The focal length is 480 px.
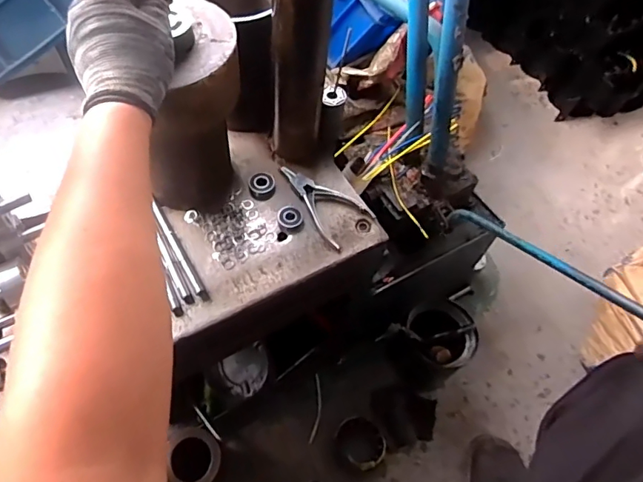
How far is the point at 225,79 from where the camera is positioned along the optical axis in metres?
0.450

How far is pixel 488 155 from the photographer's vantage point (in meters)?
1.265

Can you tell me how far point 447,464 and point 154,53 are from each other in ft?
2.760

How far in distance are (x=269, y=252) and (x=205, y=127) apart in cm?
17.4

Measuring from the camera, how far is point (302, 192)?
24.38 inches

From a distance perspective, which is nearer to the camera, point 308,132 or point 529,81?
point 308,132

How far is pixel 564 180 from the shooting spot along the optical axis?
123.9cm

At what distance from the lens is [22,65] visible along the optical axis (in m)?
0.629

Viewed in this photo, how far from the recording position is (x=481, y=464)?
2.864 ft

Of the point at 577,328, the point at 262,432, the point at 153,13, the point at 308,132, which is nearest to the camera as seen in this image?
the point at 153,13

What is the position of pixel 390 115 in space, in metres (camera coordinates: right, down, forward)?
(0.118, -0.222, 0.838)

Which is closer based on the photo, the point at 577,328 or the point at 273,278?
the point at 273,278

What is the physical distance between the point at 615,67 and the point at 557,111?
0.165 metres

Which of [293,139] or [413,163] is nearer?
[293,139]

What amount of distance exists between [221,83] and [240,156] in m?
0.212

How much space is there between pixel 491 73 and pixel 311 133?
1.016m

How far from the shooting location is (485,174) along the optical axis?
1.241m

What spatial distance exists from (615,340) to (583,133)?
0.600 meters

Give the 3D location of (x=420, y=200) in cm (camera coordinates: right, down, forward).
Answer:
(14.7, -6.6, 74.7)

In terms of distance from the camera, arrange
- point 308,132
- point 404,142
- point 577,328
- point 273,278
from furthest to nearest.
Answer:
point 577,328, point 404,142, point 308,132, point 273,278

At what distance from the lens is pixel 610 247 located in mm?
1190

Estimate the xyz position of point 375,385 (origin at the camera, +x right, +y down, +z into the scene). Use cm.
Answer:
(9.5, 26.6, 95.2)

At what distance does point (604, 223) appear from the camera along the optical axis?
1200 mm
